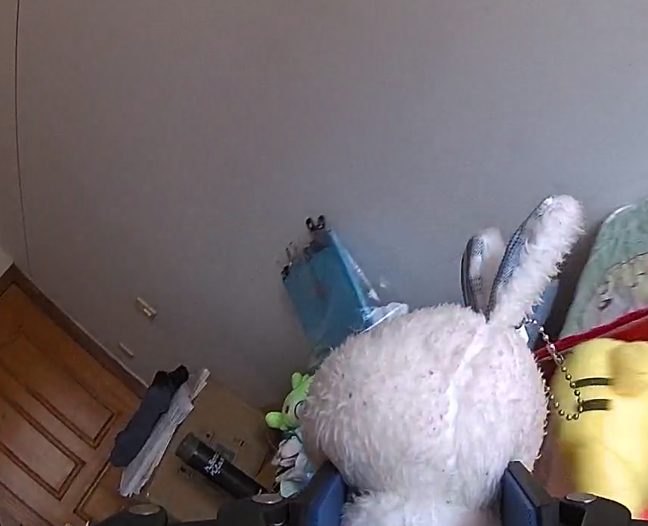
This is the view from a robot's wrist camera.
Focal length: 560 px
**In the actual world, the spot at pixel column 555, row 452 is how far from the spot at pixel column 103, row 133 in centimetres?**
123.9 cm.

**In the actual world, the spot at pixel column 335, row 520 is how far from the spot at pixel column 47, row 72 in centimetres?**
135.3 cm.

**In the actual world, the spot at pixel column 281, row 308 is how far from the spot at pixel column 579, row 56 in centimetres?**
91.9 cm.

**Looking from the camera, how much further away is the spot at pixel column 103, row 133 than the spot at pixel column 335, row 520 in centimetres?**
111.7 cm.

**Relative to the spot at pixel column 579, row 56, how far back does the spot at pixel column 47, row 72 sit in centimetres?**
58.8 cm.

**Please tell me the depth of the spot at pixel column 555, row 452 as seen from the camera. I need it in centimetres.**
24.2 cm.

